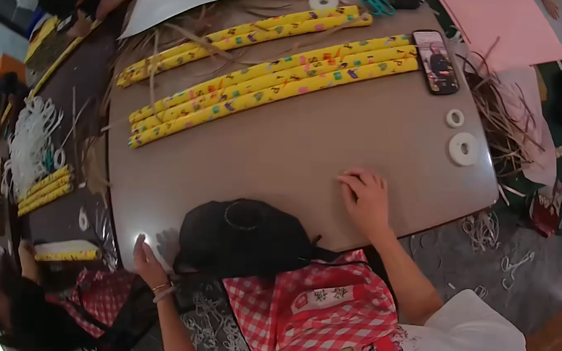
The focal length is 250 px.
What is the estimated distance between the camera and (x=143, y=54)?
590 mm

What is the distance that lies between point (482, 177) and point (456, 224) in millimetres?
814

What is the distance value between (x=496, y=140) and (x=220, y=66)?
0.850m

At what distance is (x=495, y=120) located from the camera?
0.582m

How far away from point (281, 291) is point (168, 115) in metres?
0.488

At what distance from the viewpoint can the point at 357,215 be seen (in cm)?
43.4

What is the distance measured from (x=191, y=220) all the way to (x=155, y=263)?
4.91 inches

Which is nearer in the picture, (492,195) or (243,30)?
(492,195)

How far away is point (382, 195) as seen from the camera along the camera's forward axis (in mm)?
428

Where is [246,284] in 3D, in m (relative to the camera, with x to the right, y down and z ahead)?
(-0.097, 0.291, 0.629)

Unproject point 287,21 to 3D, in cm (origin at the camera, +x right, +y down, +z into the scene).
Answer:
(0.7, -34.7, 49.7)

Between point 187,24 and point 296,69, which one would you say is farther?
point 187,24

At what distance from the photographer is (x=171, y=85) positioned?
1.939ft

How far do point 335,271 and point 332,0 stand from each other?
0.661 meters

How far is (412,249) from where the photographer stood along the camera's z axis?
111.3 cm

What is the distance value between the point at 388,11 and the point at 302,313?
0.703 m

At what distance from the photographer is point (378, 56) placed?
450 mm

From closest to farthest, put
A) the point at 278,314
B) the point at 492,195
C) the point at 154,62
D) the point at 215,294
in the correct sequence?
the point at 492,195 → the point at 278,314 → the point at 154,62 → the point at 215,294

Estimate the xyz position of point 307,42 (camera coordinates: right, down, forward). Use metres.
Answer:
(0.052, -0.288, 0.493)

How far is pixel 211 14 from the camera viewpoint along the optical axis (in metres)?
0.539

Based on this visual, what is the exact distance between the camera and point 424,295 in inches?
13.53

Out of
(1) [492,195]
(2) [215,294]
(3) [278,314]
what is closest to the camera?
(1) [492,195]
